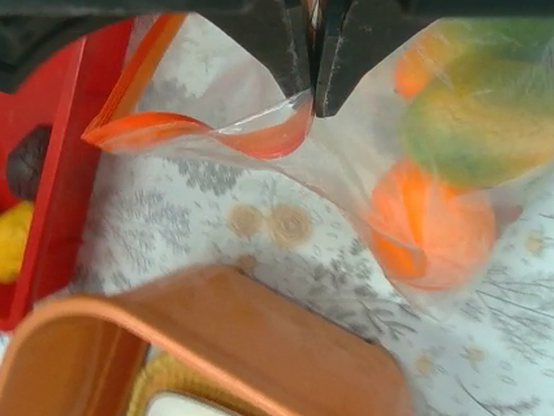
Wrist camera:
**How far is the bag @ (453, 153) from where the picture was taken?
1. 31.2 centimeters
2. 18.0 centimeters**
1

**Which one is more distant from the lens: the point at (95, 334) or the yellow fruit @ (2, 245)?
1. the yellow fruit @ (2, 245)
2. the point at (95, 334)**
1

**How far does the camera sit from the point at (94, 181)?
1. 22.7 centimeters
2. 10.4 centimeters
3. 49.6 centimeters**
3

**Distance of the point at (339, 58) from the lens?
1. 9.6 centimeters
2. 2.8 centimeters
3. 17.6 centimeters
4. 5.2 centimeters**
1

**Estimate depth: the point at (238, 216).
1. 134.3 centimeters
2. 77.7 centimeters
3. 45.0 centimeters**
3

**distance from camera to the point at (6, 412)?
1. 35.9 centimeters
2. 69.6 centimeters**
1

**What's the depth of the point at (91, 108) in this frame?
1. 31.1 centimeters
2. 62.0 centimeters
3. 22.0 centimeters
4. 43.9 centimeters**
4

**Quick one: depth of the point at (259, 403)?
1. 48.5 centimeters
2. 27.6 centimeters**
2

